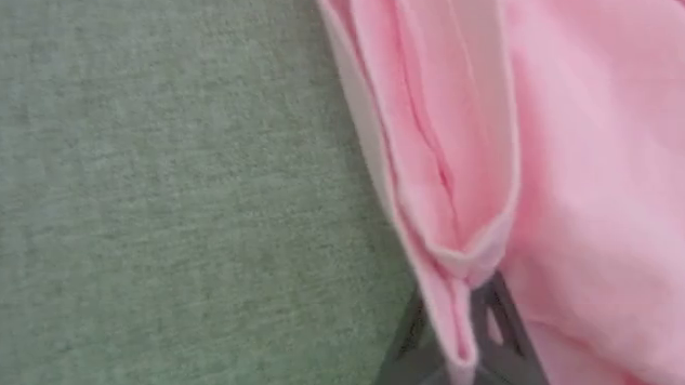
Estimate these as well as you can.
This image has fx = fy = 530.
**Depth of the spot at (x=49, y=146) from the viewer?**
4.4 in

**Looking at this photo, what's the depth of the spot at (x=122, y=171)?**
4.4 in

**Where along the depth axis is the spot at (x=78, y=371), counting from the camera?**
3.9 in

**Say how far the spot at (x=49, y=146) is from the spot at (x=271, y=162).**
1.6 in

